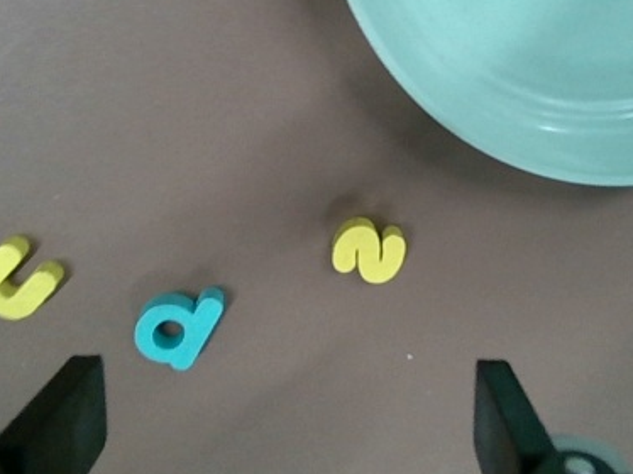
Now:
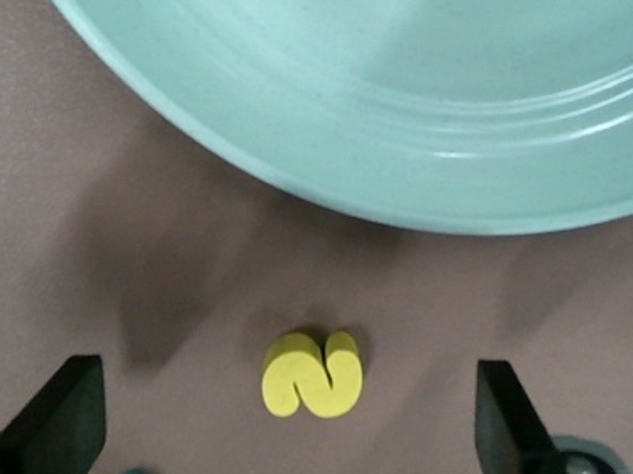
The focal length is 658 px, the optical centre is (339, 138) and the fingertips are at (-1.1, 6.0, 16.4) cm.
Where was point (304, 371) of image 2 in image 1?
[367, 242]
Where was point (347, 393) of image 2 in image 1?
[389, 268]
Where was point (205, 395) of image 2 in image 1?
[289, 244]
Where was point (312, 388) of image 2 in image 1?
[367, 257]
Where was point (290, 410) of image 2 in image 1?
[347, 269]
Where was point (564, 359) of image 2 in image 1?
[552, 287]
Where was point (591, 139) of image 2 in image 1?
[602, 136]
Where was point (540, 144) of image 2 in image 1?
[570, 132]
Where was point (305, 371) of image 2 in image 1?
[367, 243]
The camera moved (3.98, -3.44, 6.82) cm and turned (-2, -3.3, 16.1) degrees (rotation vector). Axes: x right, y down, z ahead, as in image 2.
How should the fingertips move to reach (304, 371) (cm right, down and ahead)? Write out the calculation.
Same point in image 1: (367, 242)
Lens distortion: small
Without the rotation = (367, 242) rotated by (2, 3.3, -16.1) degrees = (429, 202)
Parallax in y = 202 - 371 = -169 px
Pixels from centre = 202 - 138 = 64 px
Depth = (focal length · move down - pixels from centre · move ahead) / parallax = (658 · (-3.44) - 64 · 6.82) / (-169) = (-2263.52 - 436.48) / (-169) = -2700 / (-169) = 16.0 cm
Right of the camera = (x - centre x) · depth / focal length = (304 - 339) · 16.0 / 658 = -0.9 cm
Down from the camera = (y - centre y) · depth / focal length = (371 - 138) · 16.0 / 658 = 5.7 cm
From the fingertips = (right, down, depth) - fingertips = (-0.9, 5.7, 16.0) - (-1.1, 6.0, 16.4) = (0.2, -0.3, -0.4) cm
Would closing now pinch that exact spot? yes
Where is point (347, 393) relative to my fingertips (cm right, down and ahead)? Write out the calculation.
Same point in image 1: (389, 268)
Lens distortion: small
Without the rotation = (389, 268) rotated by (2, 3.3, -16.1) degrees = (457, 221)
Parallax in y = 221 - 393 = -172 px
Pixels from centre = 221 - 138 = 83 px
Depth = (focal length · move down - pixels from centre · move ahead) / parallax = (658 · (-3.44) - 83 · 6.82) / (-172) = (-2263.52 - 566.06) / (-172) = -2829.58 / (-172) = 16.5 cm
Right of the camera = (x - centre x) · depth / focal length = (347 - 339) · 16.5 / 658 = 0.2 cm
Down from the camera = (y - centre y) · depth / focal length = (393 - 138) · 16.5 / 658 = 6.4 cm
From the fingertips = (right, down, depth) - fingertips = (0.2, 6.4, 16.5) - (-1.1, 6.0, 16.4) = (1.3, 0.4, 0.1) cm
Would closing now pinch that exact spot? yes
